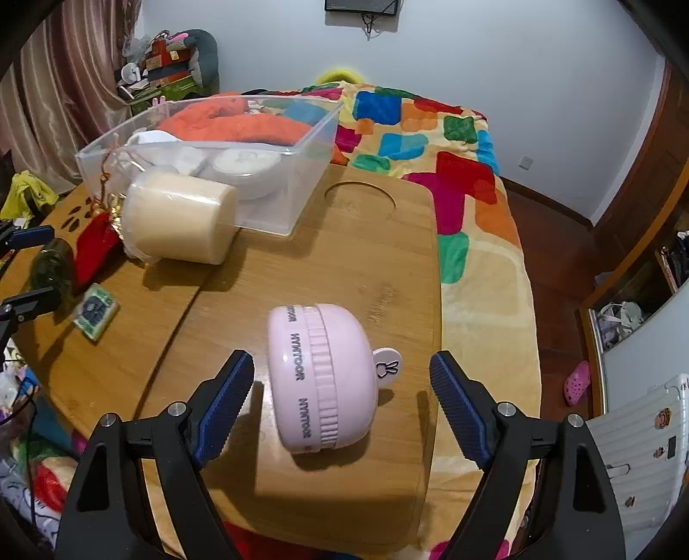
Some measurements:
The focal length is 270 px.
The difference in camera distance, the spot at pixel x=139, y=296 minus the spot at pixel x=280, y=416, is 71 mm.
In terms of distance to the camera, between the spot at pixel x=280, y=201 and the spot at pixel x=221, y=194 the larger belongs to the spot at pixel x=280, y=201.
Looking through the camera, the spot at pixel x=369, y=368 is about 83 mm away.
Out of the spot at pixel x=414, y=329 and the spot at pixel x=272, y=344, the one further from the camera is the spot at pixel x=414, y=329.
The spot at pixel x=272, y=344 and the spot at pixel x=221, y=194 are 104 mm apart.
The vector from the spot at pixel x=280, y=201 to the spot at pixel x=280, y=416 has a length of 139 mm.
